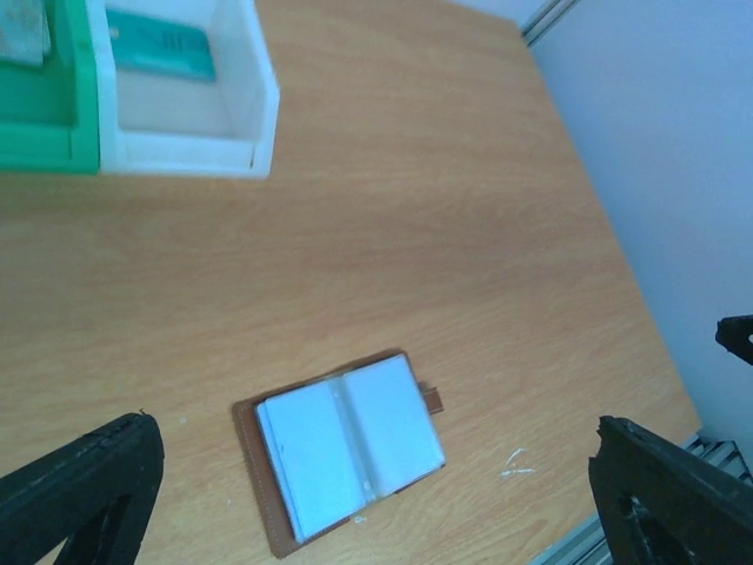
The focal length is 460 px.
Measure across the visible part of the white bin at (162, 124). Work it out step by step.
Actual size ≈ 12.0 cm
Edge pixels: (98, 88), (278, 88)
Size in the image = 278 - 98 = 180 px
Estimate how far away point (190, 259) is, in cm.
34.4
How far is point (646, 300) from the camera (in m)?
0.703
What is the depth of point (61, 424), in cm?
26.8
